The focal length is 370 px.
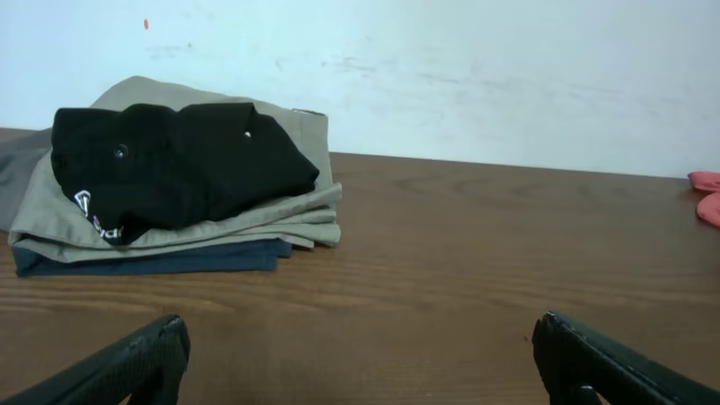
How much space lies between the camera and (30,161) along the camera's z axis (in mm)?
373

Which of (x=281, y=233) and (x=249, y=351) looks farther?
(x=281, y=233)

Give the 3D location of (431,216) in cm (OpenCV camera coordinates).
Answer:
(9.1, 1.8, 48.5)

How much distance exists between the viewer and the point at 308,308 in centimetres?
32.0

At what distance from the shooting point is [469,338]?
319mm

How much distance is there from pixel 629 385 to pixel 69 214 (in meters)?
0.386

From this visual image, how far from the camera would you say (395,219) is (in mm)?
466

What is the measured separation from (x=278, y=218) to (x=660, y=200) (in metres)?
0.682

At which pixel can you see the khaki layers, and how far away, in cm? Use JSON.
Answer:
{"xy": [259, 219], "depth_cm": 34.5}

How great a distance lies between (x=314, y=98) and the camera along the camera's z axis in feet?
1.854

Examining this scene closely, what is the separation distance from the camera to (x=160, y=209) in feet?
1.039

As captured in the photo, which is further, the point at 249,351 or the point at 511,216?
the point at 511,216

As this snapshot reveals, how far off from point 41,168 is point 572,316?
0.522 metres

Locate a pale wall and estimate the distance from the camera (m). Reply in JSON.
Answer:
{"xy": [450, 68], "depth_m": 0.568}

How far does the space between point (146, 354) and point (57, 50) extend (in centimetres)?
60.2

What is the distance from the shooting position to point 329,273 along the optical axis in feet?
1.187

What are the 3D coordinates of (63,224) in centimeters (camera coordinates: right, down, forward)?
(-25.1, 1.8, 30.3)

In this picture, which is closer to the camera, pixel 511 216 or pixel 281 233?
pixel 281 233

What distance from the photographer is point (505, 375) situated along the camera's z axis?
292 millimetres

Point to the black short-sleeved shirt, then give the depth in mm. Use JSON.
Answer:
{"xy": [180, 163], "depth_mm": 343}
